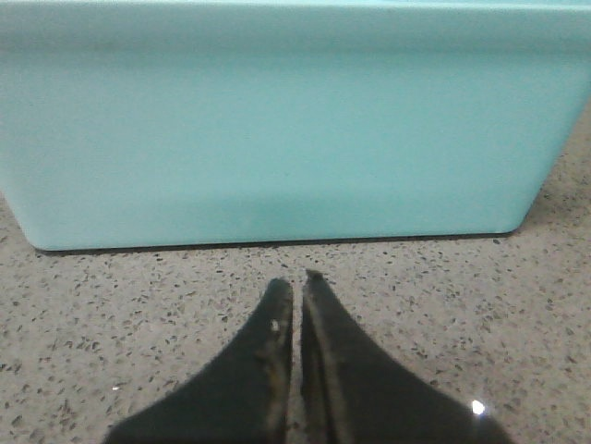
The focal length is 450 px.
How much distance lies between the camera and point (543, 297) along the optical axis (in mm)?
188

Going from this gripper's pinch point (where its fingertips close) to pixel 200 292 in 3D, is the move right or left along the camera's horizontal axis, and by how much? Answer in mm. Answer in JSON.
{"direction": "left", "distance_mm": 38}

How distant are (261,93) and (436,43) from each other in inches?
2.30

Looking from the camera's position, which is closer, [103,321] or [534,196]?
[103,321]

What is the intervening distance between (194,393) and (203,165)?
0.377ft

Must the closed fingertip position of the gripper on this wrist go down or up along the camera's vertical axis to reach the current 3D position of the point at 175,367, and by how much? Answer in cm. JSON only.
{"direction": "down", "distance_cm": 2.3}

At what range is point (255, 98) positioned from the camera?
15.3 centimetres

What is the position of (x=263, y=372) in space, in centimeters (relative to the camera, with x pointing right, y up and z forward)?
(-0.5, -2.6, 6.9)

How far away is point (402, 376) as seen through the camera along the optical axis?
6.9 centimetres

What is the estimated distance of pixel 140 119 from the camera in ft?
0.505

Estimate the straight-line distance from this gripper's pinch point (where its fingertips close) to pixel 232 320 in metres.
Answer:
0.061

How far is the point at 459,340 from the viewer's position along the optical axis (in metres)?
0.168

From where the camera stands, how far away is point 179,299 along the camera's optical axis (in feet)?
0.587

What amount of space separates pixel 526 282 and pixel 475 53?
0.101m

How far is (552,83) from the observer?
16.2 cm

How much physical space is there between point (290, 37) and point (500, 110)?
0.082 metres

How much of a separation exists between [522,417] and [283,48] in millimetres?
139

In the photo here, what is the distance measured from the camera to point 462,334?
171 millimetres

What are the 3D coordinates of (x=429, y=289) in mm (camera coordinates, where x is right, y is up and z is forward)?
(55, -36, 188)

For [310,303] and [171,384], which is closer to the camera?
[310,303]

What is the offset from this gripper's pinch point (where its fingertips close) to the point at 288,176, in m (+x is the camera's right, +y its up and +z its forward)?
(-0.002, 0.044, 0.059)

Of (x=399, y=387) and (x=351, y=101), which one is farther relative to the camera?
(x=351, y=101)

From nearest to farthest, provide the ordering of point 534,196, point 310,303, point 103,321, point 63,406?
point 310,303 → point 63,406 → point 103,321 → point 534,196

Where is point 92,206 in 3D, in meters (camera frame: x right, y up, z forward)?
(-0.078, -0.001, 0.177)

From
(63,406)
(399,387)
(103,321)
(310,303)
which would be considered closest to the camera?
(399,387)

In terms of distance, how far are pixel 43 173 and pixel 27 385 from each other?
0.071 metres

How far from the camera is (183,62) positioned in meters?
0.142
